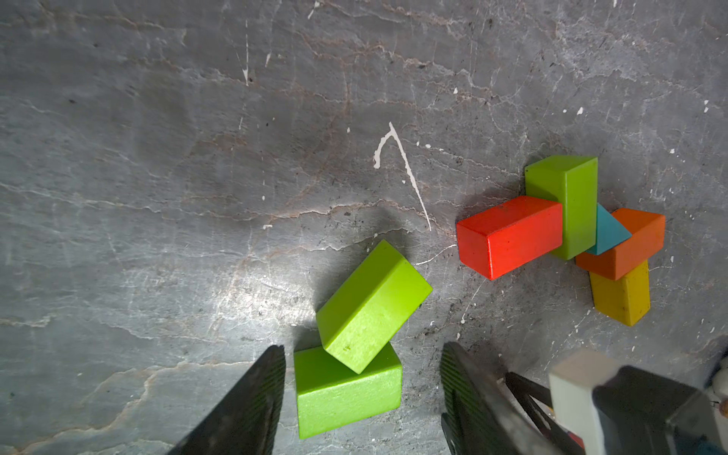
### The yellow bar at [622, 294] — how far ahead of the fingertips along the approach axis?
Approx. 10.3 centimetres.

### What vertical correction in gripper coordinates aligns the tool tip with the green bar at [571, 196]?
The gripper's vertical error to the green bar at [571, 196], expressed in its own frame, is 2.7 centimetres up.

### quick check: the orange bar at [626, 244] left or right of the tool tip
I'm going with right.

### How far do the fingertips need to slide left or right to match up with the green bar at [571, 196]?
I'd say 13.2 centimetres to the right.

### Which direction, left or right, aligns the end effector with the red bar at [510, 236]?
Right, I think.

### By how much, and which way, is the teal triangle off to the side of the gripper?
From here, 17.5 centimetres to the right.

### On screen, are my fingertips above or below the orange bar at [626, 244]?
The fingertips appear below the orange bar at [626, 244] in the shot.

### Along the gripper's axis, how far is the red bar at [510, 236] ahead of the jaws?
Around 7.0 centimetres to go.

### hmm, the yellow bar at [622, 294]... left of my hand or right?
That's right.

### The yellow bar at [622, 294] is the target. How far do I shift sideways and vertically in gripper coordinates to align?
It's 22.0 centimetres to the right and 6.2 centimetres down in the gripper's frame.

